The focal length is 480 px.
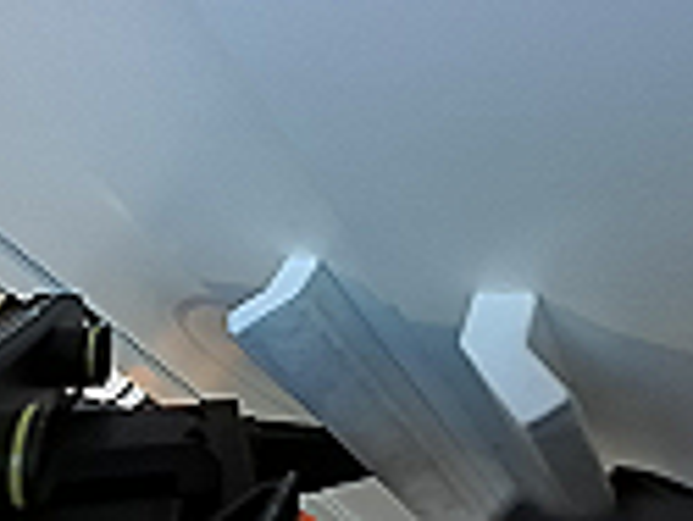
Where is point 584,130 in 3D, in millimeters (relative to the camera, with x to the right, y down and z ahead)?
(38, -21, 76)

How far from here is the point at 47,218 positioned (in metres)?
0.237

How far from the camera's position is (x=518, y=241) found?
101 mm

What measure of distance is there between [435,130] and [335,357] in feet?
0.272

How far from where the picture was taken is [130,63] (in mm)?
119

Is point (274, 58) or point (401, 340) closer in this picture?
point (274, 58)

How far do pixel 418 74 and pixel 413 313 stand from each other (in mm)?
75

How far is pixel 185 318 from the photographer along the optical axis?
0.256 meters

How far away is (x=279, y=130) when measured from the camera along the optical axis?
111 millimetres

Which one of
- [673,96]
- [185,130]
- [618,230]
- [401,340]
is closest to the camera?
[673,96]

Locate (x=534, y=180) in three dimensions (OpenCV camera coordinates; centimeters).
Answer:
(3.5, -1.5, 8.8)

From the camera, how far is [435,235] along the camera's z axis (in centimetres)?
11.2

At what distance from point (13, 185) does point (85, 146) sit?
90 millimetres

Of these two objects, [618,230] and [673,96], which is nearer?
[673,96]

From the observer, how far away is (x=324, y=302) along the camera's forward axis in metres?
0.142

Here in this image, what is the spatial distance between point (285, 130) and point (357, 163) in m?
0.018

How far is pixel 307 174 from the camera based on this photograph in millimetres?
118

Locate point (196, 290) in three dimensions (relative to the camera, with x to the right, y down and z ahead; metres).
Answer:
(-0.065, 0.013, 0.216)

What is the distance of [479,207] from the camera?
9.9 cm

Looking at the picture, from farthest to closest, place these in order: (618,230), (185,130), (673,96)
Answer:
(185,130), (618,230), (673,96)

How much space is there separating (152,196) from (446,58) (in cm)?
12.0

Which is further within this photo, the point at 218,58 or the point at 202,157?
the point at 202,157

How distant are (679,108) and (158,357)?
0.363 meters
